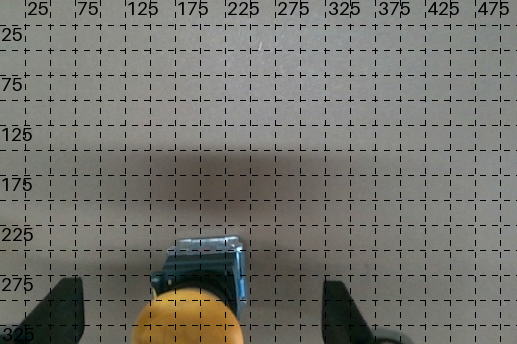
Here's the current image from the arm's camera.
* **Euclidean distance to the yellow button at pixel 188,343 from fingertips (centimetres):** 2.8
